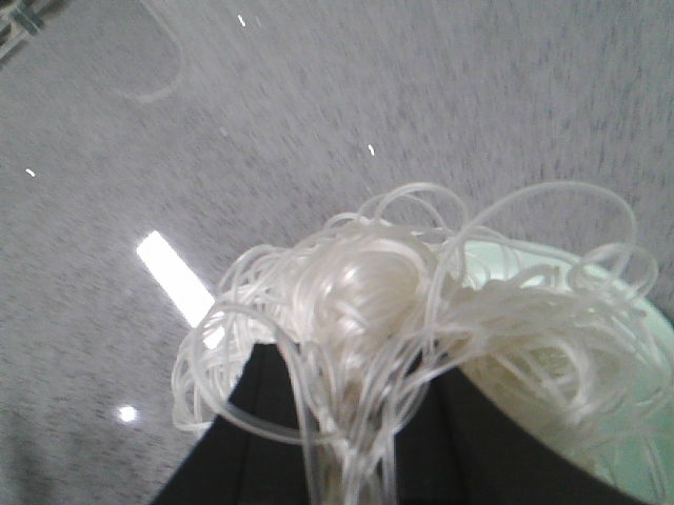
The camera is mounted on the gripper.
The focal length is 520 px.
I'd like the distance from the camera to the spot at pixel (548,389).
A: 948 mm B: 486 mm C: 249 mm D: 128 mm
D
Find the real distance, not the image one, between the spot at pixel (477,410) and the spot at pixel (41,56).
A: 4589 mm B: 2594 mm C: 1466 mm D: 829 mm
D
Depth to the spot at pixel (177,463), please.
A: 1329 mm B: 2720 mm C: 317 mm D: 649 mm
C
